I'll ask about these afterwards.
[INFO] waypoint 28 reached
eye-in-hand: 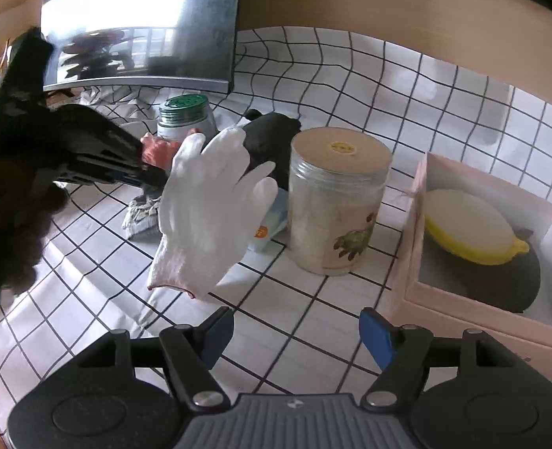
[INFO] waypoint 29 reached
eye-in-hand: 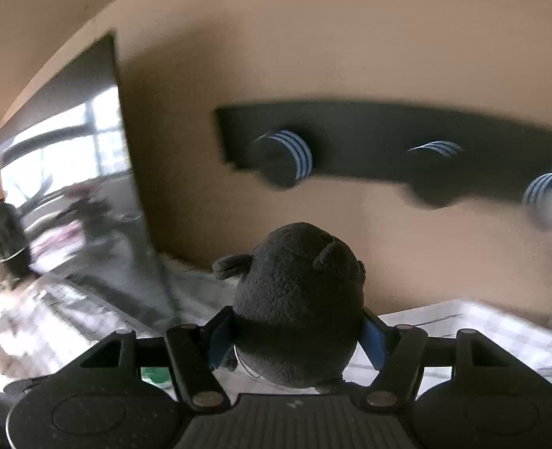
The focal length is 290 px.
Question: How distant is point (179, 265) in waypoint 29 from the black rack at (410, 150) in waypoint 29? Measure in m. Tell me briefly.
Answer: Looks like 0.412 meters.

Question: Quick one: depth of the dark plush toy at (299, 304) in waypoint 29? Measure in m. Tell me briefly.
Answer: 0.106 meters or so.

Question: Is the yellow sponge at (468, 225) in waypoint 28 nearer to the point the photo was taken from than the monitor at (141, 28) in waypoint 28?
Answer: Yes

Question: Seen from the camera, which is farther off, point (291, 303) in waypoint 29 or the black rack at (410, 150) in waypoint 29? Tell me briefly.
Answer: It's the black rack at (410, 150) in waypoint 29.

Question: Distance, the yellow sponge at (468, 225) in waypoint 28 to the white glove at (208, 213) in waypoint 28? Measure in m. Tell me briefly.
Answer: I get 0.230 meters.

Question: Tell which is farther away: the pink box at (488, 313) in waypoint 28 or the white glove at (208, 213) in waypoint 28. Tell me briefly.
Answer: The white glove is further away.

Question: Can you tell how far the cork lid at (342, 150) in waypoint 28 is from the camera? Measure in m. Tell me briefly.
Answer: The cork lid at (342, 150) in waypoint 28 sits about 0.207 meters away.

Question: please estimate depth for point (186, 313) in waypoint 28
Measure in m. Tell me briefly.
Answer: The depth is 0.223 meters.

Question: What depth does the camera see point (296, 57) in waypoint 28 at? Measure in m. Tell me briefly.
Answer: About 0.397 meters from the camera.

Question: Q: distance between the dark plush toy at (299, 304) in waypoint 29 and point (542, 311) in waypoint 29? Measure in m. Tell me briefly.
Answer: Around 0.377 meters, point to point.

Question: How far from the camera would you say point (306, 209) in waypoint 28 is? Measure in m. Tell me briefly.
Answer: It's roughly 0.215 meters from the lens.

